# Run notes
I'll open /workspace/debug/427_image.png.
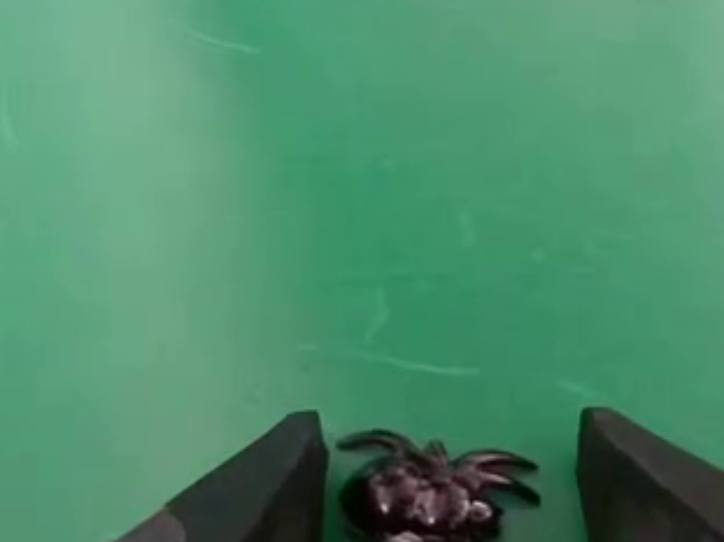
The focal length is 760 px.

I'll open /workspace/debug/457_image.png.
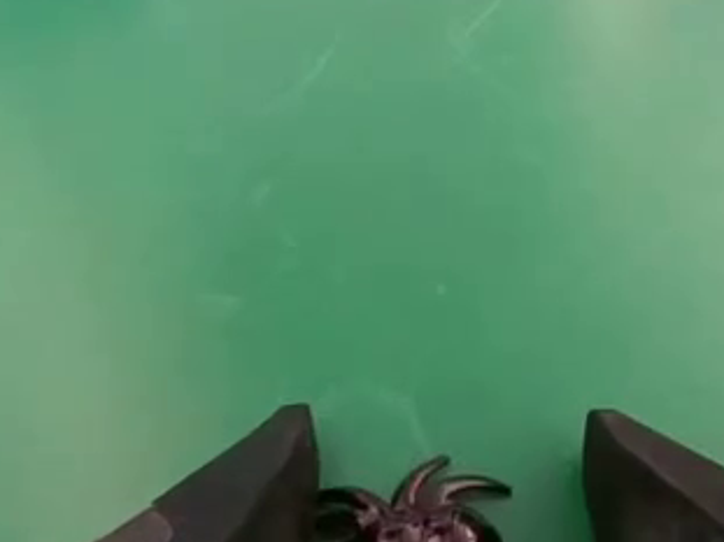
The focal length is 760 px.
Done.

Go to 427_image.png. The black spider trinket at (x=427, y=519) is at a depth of 10.0 cm.
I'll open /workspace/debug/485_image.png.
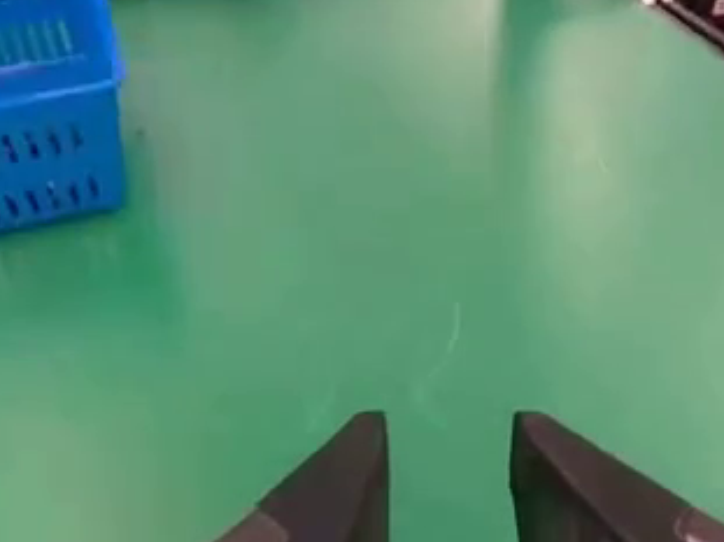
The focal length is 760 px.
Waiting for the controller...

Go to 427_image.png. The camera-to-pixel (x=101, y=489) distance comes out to 11.0 cm.
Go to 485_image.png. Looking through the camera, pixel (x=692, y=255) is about 27.6 cm away.
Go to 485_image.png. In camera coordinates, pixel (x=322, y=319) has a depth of 25.2 cm.
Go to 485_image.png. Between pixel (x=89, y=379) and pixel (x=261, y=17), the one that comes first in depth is pixel (x=89, y=379).
